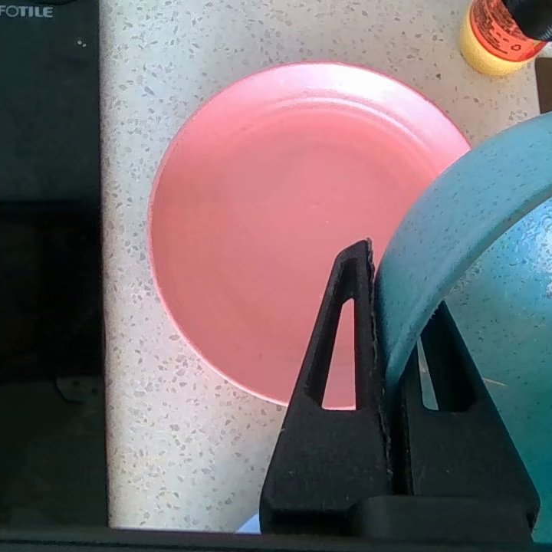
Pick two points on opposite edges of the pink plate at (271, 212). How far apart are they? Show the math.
Physical size ≈ 19.6 cm
Endpoints: (184, 335), (372, 72)
Size in the image = sqrt((372 - 184)^2 + (335 - 72)^2) = 323 px
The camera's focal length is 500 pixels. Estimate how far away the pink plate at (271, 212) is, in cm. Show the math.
Distance from the camera = focal length * physical size / size in the image = 500 * 19.6 / 323 = 30.3 cm
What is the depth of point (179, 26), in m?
0.311
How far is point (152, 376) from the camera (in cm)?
28.7
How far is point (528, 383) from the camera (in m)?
0.169
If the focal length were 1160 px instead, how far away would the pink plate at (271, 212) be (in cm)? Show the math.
Distance from the camera = focal length * physical size / size in the image = 1160 * 19.6 / 323 = 70.4 cm
